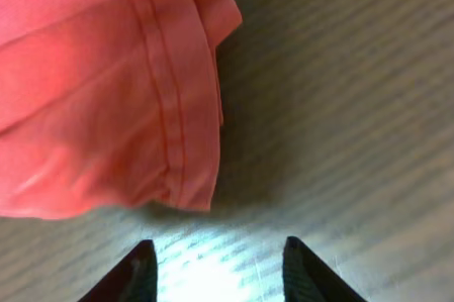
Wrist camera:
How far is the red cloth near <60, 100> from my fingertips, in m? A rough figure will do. Something like 0.07 m.
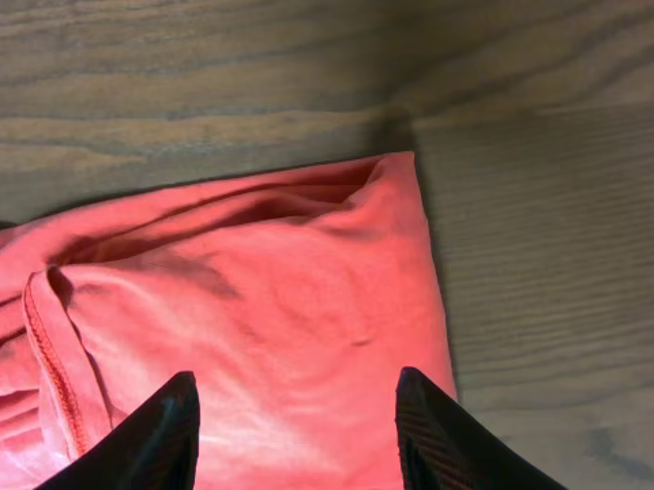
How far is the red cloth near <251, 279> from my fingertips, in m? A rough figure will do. Something like 0.14 m.
